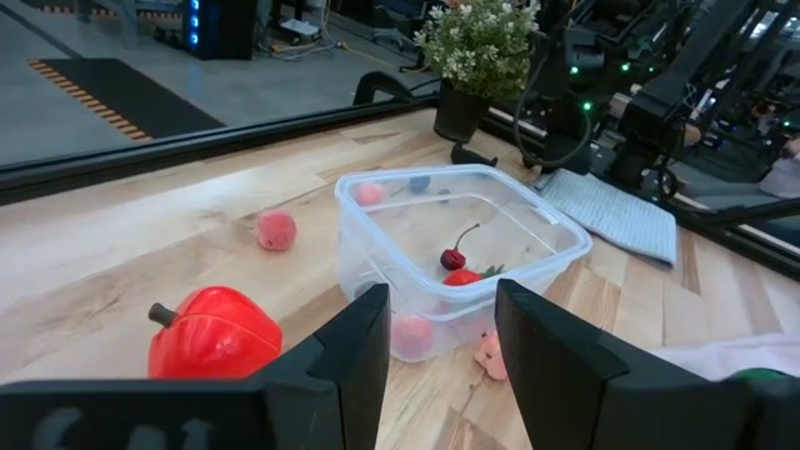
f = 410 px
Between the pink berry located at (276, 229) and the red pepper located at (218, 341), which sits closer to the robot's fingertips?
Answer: the red pepper
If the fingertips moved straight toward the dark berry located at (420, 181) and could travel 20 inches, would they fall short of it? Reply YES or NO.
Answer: NO
